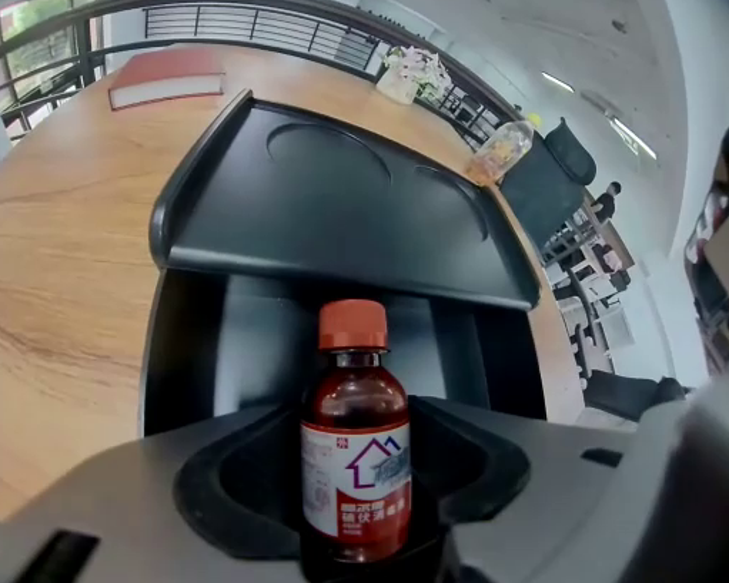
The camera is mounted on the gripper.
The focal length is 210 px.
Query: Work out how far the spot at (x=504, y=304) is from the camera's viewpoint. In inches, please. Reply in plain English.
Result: Along the camera's viewing axis, the spot at (x=504, y=304) is 5.4 in out.
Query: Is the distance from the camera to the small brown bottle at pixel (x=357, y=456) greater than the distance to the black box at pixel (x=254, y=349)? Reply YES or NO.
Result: NO
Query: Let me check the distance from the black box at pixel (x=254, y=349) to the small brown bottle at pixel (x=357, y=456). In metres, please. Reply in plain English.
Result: The black box at pixel (x=254, y=349) and the small brown bottle at pixel (x=357, y=456) sit about 0.080 m from each other.
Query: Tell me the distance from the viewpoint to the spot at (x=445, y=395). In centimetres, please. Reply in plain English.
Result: In this image, the depth of the spot at (x=445, y=395) is roughly 15.3 cm.
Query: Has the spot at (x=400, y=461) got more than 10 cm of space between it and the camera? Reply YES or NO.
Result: NO
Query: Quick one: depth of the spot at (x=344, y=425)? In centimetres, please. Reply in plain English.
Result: From the lens, the spot at (x=344, y=425) is about 6.9 cm away.
